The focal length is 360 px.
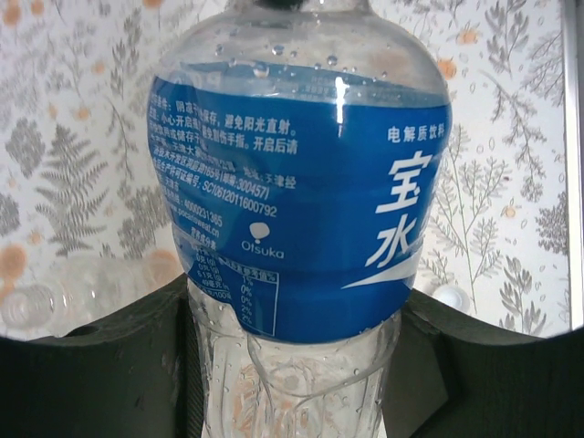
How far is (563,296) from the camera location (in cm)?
29.8

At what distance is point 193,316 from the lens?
0.106 metres

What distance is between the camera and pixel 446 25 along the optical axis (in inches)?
13.49

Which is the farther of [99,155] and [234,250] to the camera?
[99,155]

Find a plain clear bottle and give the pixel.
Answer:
[41, 301]

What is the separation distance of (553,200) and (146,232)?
15.43 inches

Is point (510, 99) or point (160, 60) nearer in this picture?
point (510, 99)

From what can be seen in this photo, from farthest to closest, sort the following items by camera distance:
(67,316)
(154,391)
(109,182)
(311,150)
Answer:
(109,182) → (67,316) → (154,391) → (311,150)

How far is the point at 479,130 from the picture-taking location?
326 millimetres

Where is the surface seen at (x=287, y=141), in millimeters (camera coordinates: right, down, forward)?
(0, -12, 55)

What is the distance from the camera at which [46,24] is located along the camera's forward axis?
445 millimetres

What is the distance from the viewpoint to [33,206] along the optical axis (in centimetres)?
41.8

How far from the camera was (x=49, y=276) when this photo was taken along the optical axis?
403 millimetres

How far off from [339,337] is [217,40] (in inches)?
2.41

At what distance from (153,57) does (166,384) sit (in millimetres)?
412

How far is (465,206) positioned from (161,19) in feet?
1.273

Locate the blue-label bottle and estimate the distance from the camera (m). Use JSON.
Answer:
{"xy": [301, 201], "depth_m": 0.058}

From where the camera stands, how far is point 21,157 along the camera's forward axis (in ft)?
1.410

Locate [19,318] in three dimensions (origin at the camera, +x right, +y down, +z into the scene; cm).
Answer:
(-16.8, 6.2, 22.1)
